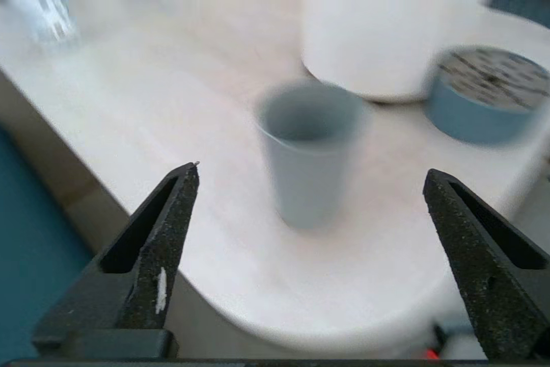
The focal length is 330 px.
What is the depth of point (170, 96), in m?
0.475
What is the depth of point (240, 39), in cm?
58.4
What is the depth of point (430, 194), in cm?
12.9
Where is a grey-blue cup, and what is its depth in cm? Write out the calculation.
Location: (311, 113)
Endpoints: (282, 219), (319, 82)
Size in pixels = sqrt((319 - 282)**2 + (219 - 82)**2) = 142 px
Actual size ~ 12.4 cm
Depth = focal length * actual size / size in pixels = 330 * 12.4 / 142 = 28.8 cm
